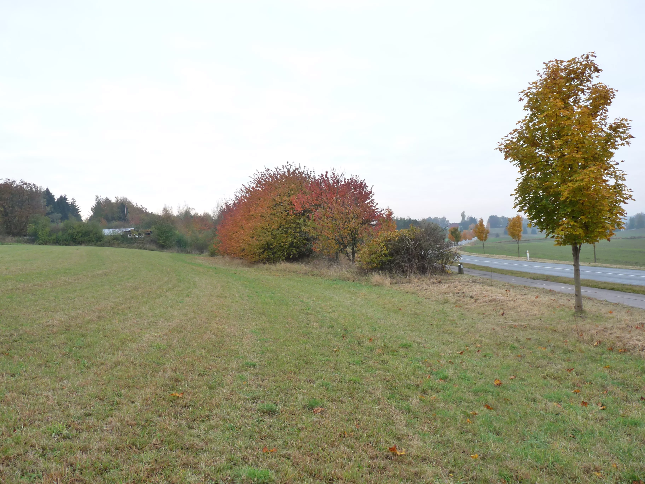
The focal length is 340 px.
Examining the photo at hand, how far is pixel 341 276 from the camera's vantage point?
60.0 feet

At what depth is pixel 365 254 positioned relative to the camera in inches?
680

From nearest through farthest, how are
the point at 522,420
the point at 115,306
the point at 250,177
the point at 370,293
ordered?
the point at 522,420, the point at 115,306, the point at 370,293, the point at 250,177

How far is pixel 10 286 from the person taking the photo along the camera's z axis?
35.7 feet

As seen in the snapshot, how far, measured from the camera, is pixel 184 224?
242ft

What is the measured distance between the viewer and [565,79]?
8.13 m

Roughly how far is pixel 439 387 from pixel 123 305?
8.53m

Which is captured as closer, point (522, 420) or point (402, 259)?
point (522, 420)

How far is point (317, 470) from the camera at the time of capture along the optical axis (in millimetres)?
2867

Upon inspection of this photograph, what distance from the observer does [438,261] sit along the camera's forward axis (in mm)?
17453

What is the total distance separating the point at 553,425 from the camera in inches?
143

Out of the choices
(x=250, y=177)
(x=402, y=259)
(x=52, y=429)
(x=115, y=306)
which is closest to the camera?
(x=52, y=429)

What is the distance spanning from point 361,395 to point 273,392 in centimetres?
112

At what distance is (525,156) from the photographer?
27.3 feet

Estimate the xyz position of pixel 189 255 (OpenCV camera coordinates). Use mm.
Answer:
(-19018, 1959, 49094)

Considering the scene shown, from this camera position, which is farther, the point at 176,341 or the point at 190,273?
the point at 190,273

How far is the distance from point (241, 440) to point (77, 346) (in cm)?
414

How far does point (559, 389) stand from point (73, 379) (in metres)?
6.39

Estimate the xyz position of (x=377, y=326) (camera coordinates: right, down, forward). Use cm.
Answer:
(131, 199, 815)

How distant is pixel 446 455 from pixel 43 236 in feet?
235

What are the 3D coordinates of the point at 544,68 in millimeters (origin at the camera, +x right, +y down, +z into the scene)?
(5417, -4219, 8375)

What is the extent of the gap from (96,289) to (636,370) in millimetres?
14313
